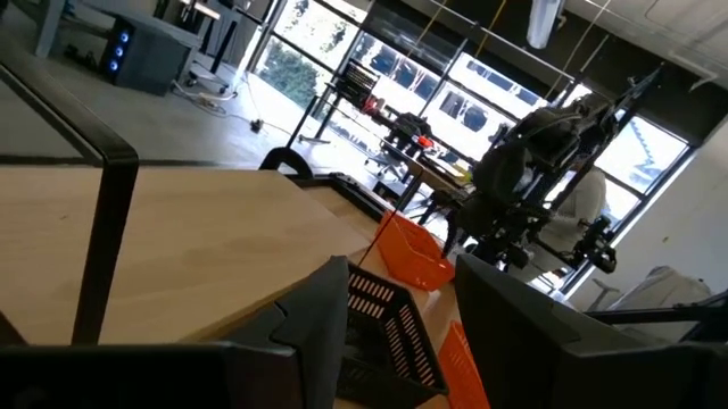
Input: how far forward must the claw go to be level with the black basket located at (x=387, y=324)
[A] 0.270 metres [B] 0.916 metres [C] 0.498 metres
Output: A
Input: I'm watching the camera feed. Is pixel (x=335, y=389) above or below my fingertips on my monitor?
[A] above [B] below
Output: B
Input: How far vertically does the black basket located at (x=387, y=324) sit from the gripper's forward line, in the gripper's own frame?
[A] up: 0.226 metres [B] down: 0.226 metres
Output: B
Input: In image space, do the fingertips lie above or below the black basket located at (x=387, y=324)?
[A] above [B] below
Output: A
